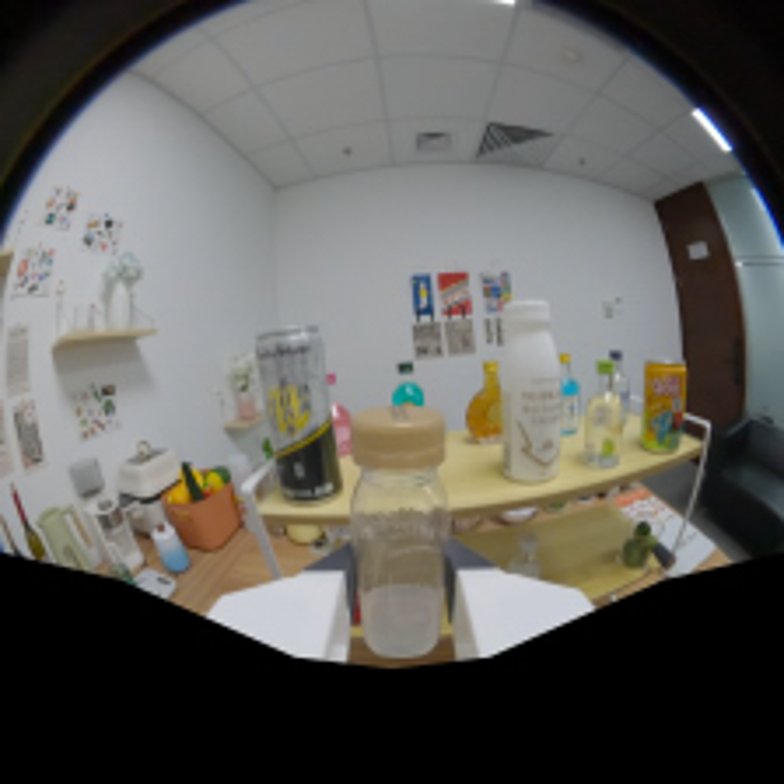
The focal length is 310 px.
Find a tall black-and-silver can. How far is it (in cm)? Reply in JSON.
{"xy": [299, 418], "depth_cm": 22.2}
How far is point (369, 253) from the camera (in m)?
1.944
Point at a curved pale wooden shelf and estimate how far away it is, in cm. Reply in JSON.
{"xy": [596, 477], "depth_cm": 21.1}
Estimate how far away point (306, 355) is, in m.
0.219
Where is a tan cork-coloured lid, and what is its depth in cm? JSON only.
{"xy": [400, 439], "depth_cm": 9.3}
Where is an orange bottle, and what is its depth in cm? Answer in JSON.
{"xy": [484, 400], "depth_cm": 33.3}
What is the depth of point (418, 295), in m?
1.969
